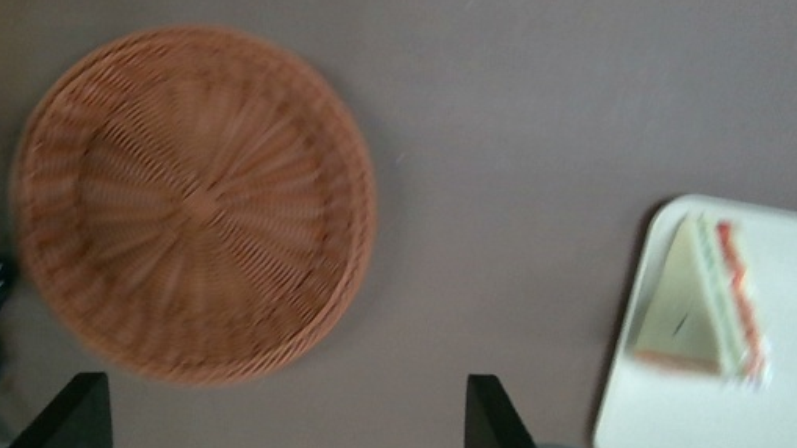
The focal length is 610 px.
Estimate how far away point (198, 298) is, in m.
0.542
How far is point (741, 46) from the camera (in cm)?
51.8
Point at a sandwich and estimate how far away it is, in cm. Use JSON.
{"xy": [711, 298], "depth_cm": 48.7}
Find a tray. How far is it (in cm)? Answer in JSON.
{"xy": [755, 440], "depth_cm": 57.2}
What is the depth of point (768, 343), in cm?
55.8
